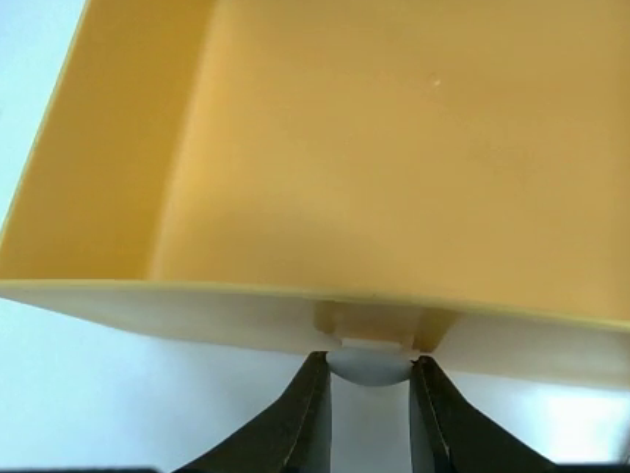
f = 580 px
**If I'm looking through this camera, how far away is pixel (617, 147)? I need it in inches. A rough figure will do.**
7

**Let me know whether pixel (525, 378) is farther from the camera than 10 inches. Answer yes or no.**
No.

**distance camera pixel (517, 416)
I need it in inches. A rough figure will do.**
6

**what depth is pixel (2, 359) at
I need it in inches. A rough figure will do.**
8

